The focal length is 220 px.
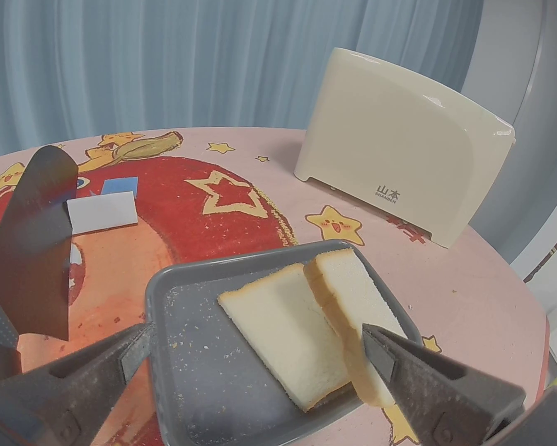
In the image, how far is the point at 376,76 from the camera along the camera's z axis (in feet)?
0.593

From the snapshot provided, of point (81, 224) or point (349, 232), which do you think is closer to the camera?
point (81, 224)

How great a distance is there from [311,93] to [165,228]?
1066mm

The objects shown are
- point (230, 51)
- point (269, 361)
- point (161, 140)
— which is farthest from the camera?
point (230, 51)

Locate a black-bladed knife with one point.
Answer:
(31, 237)

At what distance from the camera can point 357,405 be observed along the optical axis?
0.295 ft

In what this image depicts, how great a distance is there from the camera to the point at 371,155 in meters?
0.222

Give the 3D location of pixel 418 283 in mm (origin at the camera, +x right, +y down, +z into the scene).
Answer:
(130, 55, 180)

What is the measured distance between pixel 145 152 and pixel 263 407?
1.009 ft

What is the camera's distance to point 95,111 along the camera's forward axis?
0.551 m

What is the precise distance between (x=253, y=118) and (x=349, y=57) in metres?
0.850

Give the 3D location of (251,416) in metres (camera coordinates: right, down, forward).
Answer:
(-0.010, 0.088, 0.076)

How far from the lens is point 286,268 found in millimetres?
141

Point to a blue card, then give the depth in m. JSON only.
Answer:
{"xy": [121, 186], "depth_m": 0.186}

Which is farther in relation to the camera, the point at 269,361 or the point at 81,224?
the point at 81,224

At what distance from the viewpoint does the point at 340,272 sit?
0.103 metres

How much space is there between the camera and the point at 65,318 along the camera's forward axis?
0.265 feet

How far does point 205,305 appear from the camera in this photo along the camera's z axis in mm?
115

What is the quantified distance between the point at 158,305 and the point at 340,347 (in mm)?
103
